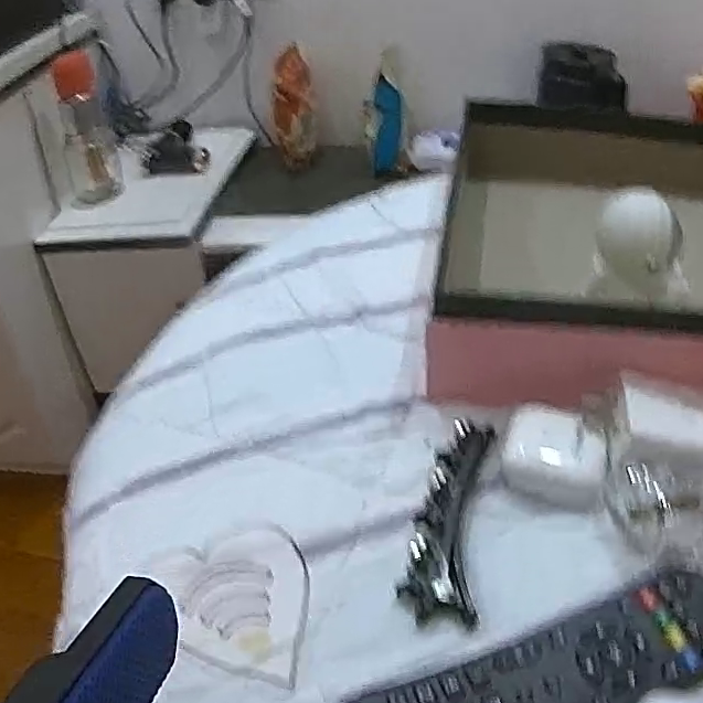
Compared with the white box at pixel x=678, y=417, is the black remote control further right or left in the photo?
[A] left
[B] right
A
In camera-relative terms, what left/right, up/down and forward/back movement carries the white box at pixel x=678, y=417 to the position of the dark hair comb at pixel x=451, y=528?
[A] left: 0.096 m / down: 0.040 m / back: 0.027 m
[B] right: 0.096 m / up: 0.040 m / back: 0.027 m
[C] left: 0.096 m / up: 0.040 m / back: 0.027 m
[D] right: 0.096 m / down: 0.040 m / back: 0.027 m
A
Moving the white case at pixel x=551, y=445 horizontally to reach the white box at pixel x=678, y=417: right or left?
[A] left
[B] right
B
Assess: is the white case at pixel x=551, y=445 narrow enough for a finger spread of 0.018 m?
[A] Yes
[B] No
B
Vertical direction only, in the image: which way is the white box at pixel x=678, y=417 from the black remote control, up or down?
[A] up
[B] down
A
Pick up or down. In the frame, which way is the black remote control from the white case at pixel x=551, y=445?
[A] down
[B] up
A
